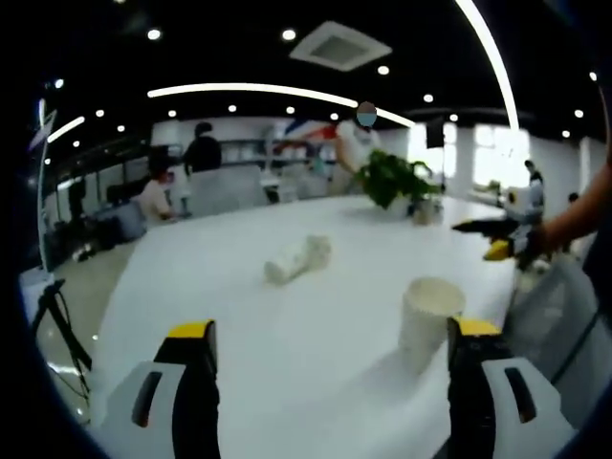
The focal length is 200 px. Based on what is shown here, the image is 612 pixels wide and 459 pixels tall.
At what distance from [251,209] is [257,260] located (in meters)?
0.707

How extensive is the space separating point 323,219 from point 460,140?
18.038 ft

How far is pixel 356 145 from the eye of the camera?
158.1 cm

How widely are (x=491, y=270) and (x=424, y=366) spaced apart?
1.326 feet

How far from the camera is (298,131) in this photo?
17.510 feet

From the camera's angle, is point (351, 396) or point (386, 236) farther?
point (386, 236)

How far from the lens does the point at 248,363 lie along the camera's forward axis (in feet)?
0.695

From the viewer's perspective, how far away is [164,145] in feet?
6.373

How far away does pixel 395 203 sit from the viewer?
857mm

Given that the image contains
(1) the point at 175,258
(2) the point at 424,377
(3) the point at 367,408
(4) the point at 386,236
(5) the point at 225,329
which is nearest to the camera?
(3) the point at 367,408

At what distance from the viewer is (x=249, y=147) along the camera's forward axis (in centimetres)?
458.3

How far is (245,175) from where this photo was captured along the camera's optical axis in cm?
112.1

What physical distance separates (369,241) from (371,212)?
42.2cm

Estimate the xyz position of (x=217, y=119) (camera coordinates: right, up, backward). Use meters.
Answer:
(-2.694, 2.868, -3.894)

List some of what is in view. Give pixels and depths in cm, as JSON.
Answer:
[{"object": "desk", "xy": [287, 335], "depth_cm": 26.9}]

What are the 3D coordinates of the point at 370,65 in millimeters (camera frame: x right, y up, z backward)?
(778, 3025, -2630)

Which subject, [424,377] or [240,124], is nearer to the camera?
[424,377]

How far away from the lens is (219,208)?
1.033m
